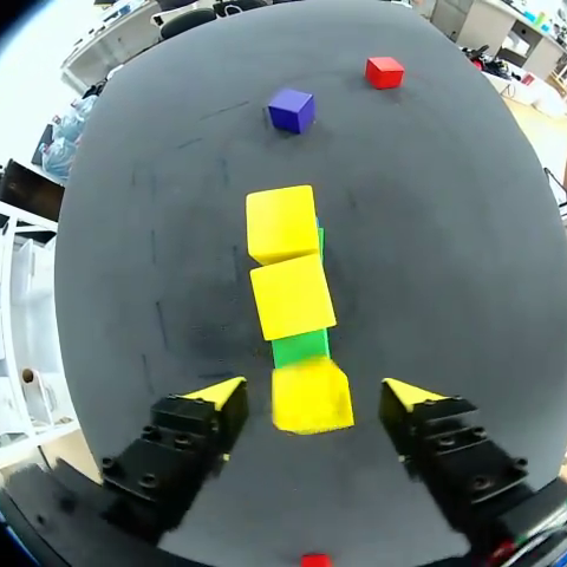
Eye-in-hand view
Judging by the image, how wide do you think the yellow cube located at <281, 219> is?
3.0 cm
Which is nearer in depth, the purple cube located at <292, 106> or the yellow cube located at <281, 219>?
the yellow cube
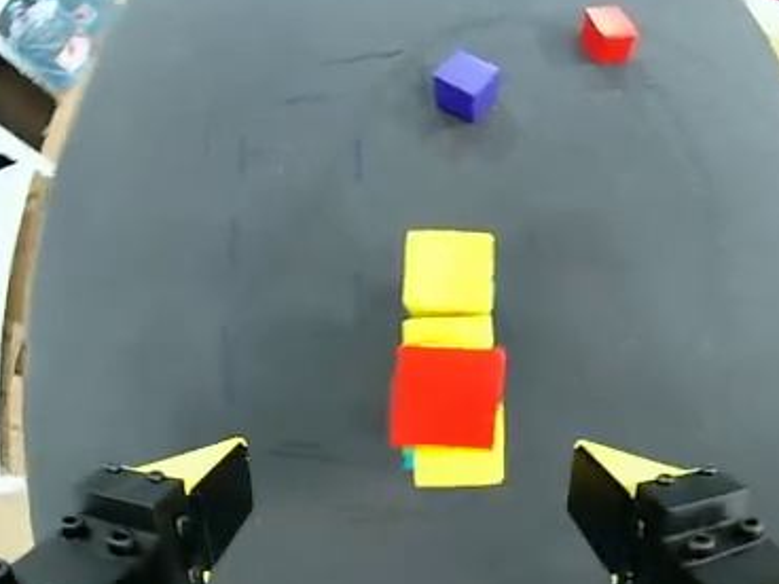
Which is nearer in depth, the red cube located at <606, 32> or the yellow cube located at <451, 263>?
the yellow cube
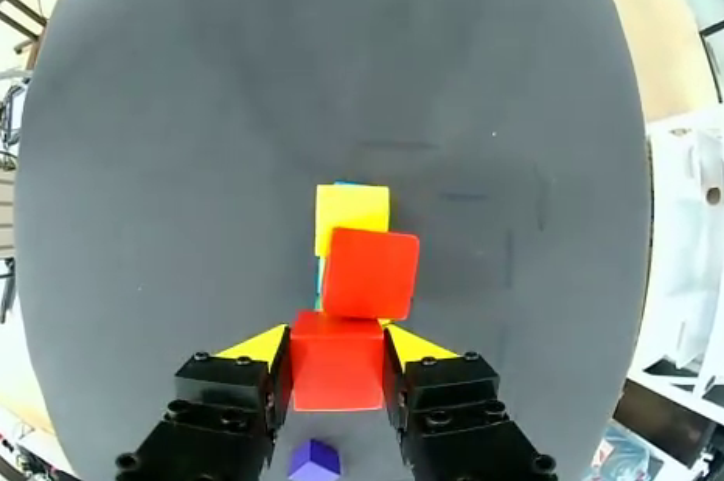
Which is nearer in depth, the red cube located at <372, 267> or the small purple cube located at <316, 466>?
the red cube
